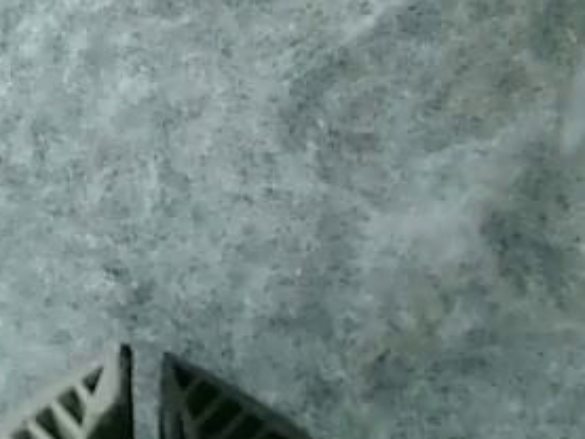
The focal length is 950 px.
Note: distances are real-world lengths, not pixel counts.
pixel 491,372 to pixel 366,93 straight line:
4.8 centimetres
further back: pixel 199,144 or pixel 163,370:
Pixel 199,144
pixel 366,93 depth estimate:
15.6 centimetres
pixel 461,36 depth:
15.8 centimetres
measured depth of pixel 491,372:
14.4 centimetres
